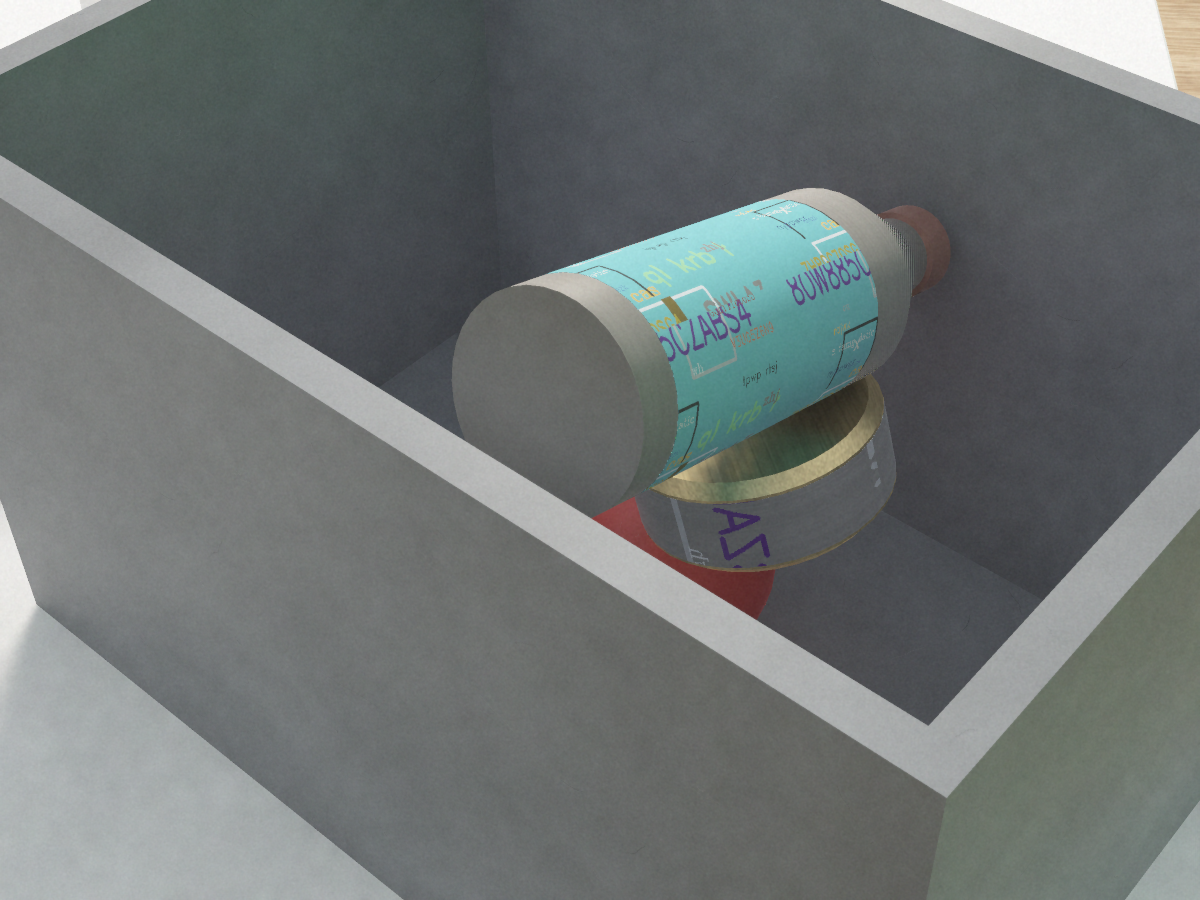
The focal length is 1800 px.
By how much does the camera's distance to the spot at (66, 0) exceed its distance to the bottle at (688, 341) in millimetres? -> Compared with the bottle at (688, 341), the spot at (66, 0) is farther from the lens by 561 mm.
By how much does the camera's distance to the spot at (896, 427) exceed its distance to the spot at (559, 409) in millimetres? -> Compared with the spot at (559, 409), the spot at (896, 427) is farther from the lens by 222 mm.
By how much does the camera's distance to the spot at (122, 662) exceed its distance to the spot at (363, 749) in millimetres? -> Compared with the spot at (363, 749), the spot at (122, 662) is farther from the lens by 111 mm.
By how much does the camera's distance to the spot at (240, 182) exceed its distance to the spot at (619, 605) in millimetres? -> Compared with the spot at (619, 605), the spot at (240, 182) is farther from the lens by 254 mm.
